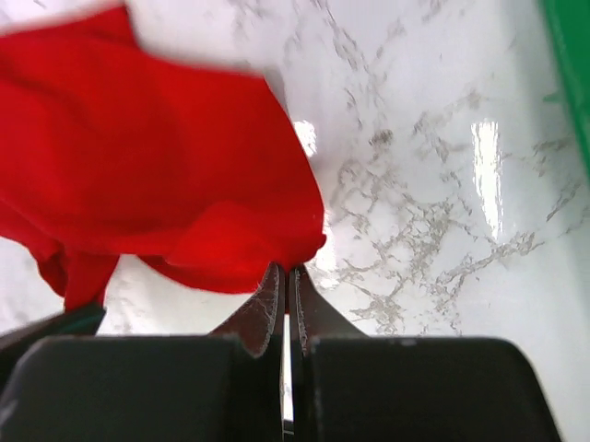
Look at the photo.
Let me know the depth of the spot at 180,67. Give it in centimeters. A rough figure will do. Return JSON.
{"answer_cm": 23}
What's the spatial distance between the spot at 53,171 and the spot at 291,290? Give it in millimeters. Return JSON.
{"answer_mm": 239}
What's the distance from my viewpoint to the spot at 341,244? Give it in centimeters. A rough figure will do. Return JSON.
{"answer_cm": 24}
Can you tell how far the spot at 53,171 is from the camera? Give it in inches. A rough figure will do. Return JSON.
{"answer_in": 10}
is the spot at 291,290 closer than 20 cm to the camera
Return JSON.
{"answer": true}
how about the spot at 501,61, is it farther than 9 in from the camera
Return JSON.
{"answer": false}
